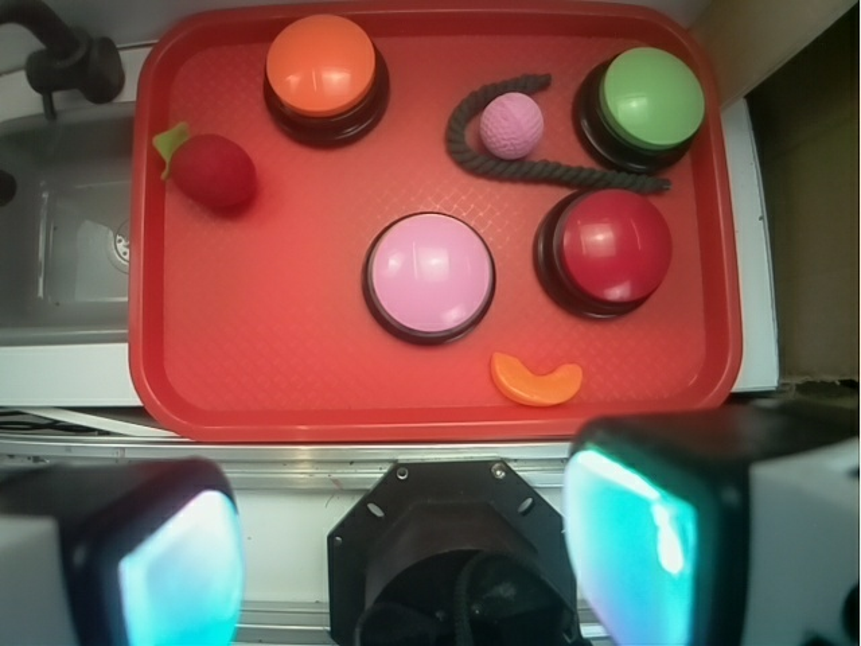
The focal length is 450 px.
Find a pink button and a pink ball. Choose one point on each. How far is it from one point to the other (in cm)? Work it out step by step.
Pink button: pixel (432, 275), depth ≈ 26.7 cm
Pink ball: pixel (511, 127), depth ≈ 26.9 cm
Offset across the image ≈ 10.4 cm
Depth offset = 26.9 - 26.7 = 0.2 cm
Distance = √(offset across the image² + depth offset²) = √(10.4² + 0.2²) = 10.4 cm
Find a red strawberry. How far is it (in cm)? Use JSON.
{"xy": [213, 171], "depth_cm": 26.7}
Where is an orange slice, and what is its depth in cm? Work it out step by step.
Position in the image: (537, 382)
Opposite edges: (492, 376), (578, 389)
Size in pixels = √((578 - 492)² + (389 - 376)²) = 87 px
Actual size ≈ 5.8 cm
Depth = focal length × actual size / size in pixels = 450 × 5.8 / 87 = 30.0 cm
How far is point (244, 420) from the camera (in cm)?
28.7
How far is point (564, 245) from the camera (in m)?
0.27
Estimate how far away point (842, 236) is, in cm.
26.2
